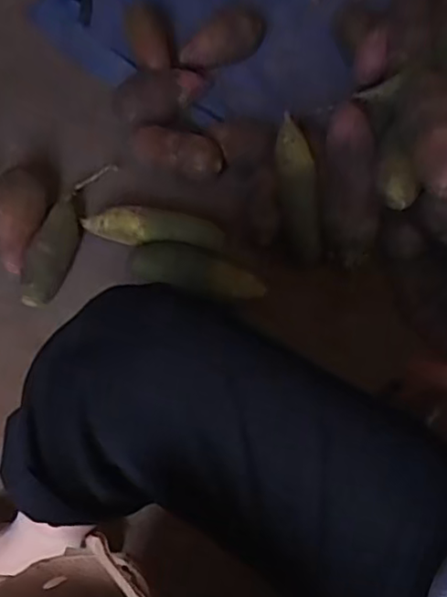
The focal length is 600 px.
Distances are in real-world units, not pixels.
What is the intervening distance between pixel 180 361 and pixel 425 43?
2.684ft

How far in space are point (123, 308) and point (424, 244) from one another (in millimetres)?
613

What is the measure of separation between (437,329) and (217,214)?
39.8 centimetres

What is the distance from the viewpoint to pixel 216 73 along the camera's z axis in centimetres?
122.2

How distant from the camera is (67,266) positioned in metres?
0.967

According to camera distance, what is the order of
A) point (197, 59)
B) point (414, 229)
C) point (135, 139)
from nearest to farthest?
point (414, 229) < point (135, 139) < point (197, 59)

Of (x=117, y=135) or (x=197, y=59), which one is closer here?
(x=117, y=135)

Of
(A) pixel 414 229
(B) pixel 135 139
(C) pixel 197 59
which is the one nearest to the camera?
(A) pixel 414 229

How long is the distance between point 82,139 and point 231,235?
1.079ft

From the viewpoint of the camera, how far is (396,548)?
1.254 feet

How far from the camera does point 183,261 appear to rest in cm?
92.5

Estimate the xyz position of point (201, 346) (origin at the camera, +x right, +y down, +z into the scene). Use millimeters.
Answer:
(-13, 35, 401)

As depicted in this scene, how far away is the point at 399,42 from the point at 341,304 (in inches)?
17.71

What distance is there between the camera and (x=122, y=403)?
0.384 meters

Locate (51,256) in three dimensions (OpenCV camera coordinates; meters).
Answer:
(-0.247, -0.045, 0.954)

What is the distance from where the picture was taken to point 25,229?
967mm

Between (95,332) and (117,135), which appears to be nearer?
(95,332)

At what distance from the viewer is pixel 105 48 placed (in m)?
1.315

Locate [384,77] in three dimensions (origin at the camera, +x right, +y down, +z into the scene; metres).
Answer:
(0.263, -0.330, 1.063)

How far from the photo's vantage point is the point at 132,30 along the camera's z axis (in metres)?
1.199

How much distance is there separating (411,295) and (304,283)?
0.162m

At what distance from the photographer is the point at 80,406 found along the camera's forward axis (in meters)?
0.392

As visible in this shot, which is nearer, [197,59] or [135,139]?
[135,139]
